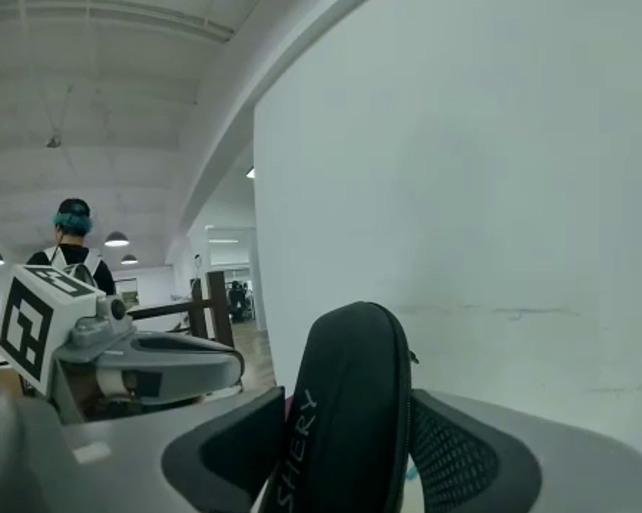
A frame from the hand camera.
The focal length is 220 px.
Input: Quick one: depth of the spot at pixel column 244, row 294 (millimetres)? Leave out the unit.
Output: 4875
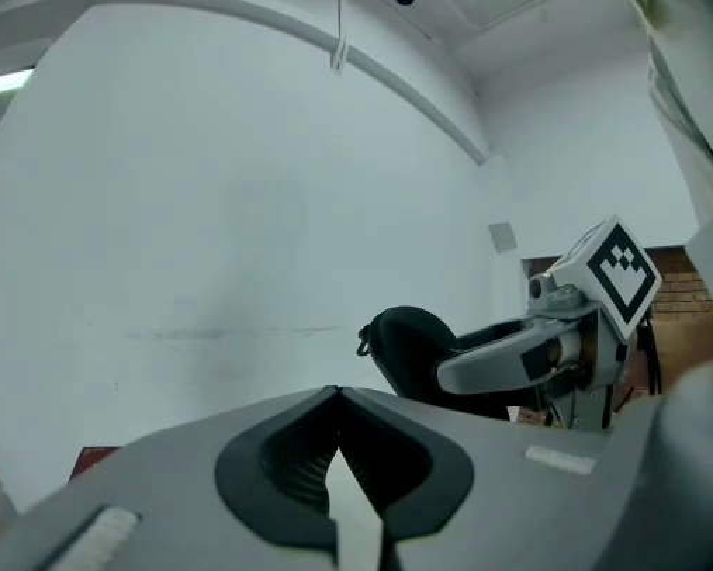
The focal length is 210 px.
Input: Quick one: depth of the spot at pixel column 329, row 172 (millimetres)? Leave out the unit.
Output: 575
